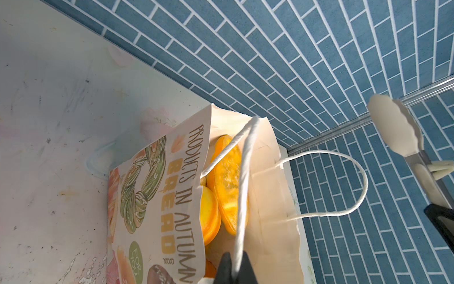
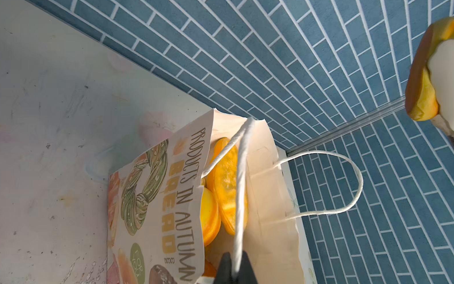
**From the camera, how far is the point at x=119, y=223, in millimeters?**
About 285 mm.

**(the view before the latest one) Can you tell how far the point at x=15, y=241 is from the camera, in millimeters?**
About 258 mm.

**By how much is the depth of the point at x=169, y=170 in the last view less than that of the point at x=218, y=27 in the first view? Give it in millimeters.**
271 mm.

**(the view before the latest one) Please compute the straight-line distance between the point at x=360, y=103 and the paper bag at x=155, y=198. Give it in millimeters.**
About 865 mm.

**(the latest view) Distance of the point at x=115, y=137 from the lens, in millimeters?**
About 399 mm.

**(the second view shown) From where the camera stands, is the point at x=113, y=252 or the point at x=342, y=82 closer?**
The point at x=113, y=252.

